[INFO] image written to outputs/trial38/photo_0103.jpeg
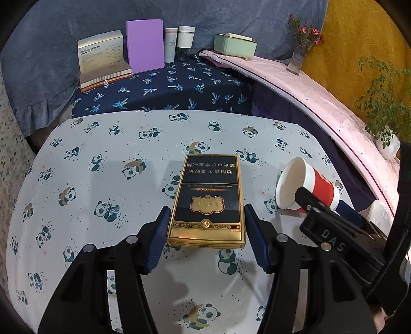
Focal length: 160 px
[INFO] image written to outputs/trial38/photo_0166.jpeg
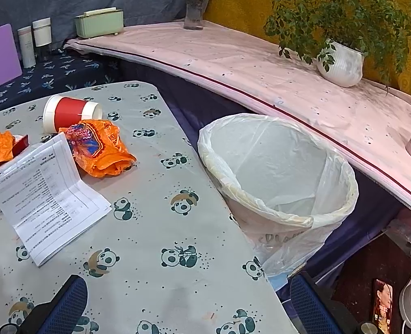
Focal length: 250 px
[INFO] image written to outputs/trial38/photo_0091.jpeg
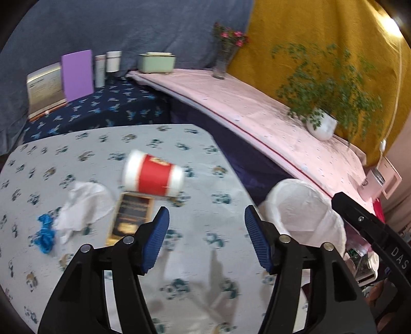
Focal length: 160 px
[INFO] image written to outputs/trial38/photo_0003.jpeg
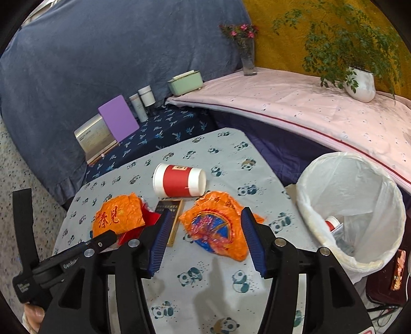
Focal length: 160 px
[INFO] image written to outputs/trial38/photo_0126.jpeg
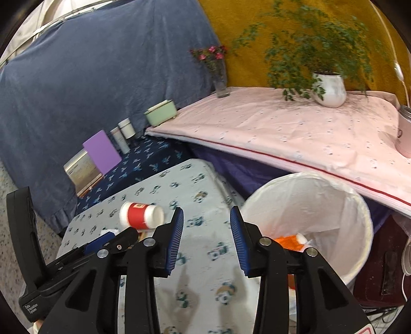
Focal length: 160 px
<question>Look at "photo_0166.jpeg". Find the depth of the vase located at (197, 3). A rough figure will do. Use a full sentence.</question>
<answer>The z-distance from the camera to the vase located at (197, 3) is 1074 mm.</answer>
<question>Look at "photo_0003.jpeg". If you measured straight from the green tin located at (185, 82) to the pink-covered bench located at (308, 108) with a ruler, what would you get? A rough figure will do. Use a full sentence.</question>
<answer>As the crow flies, the green tin located at (185, 82) to the pink-covered bench located at (308, 108) is 686 mm.</answer>
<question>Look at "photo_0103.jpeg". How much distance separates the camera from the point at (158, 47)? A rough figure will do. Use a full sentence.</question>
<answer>The distance from the camera to the point at (158, 47) is 500 mm.</answer>
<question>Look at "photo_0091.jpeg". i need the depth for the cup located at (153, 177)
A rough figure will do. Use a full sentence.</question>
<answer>Seen from the camera, the cup located at (153, 177) lies at a depth of 224 mm.</answer>
